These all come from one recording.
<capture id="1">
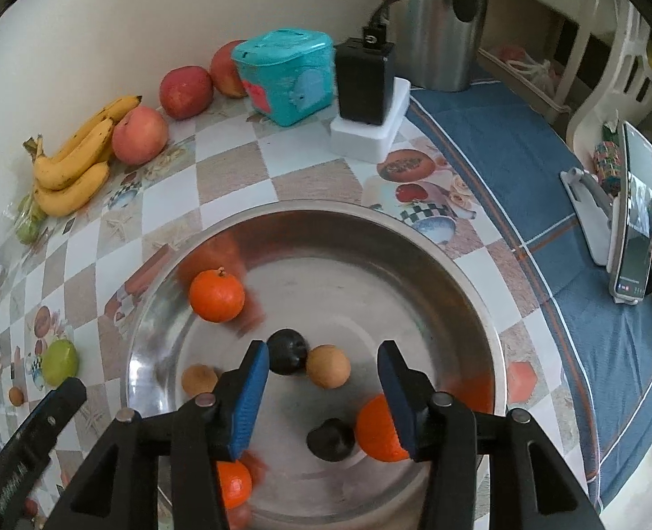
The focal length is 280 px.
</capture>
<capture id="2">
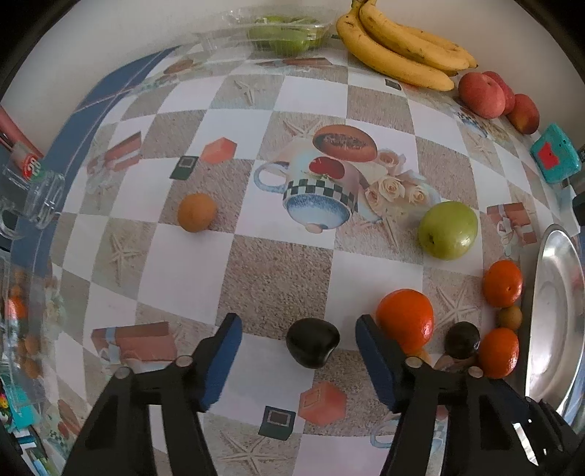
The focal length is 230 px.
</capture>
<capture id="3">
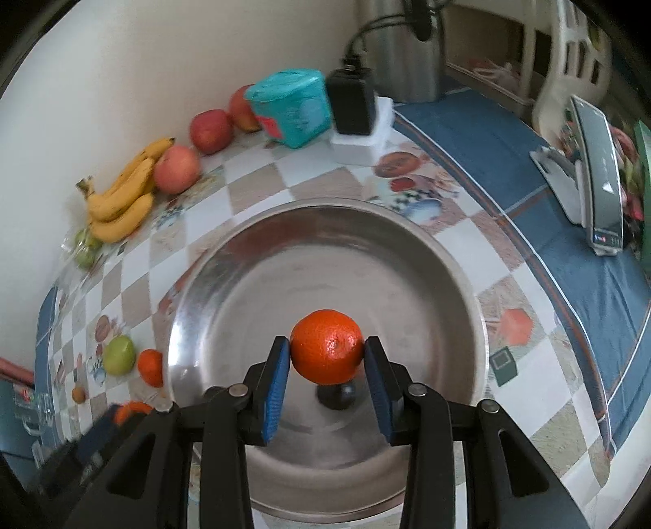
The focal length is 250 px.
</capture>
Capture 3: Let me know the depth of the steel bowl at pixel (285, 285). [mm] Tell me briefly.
206 mm or so.
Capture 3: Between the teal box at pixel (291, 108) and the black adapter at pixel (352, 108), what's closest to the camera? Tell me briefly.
Looks like the black adapter.
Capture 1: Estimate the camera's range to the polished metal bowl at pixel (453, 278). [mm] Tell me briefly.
Estimated at 145 mm.
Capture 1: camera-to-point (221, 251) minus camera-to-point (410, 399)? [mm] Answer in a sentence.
That's about 101 mm.
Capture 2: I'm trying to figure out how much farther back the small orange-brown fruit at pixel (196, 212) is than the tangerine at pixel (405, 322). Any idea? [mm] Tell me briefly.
Around 28 mm, I think.
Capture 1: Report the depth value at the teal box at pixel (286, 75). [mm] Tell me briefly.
201 mm from the camera.
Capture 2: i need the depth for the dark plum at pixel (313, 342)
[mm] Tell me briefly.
111 mm from the camera.
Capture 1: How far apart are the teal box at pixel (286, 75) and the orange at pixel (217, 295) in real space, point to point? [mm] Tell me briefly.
Somewhere around 194 mm.
